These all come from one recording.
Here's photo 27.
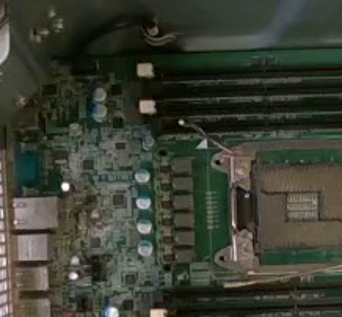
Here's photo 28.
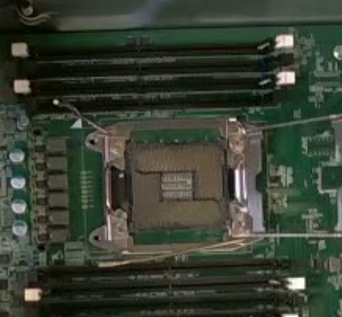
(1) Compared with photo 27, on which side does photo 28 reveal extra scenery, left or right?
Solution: right
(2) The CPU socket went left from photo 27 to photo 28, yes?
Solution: yes
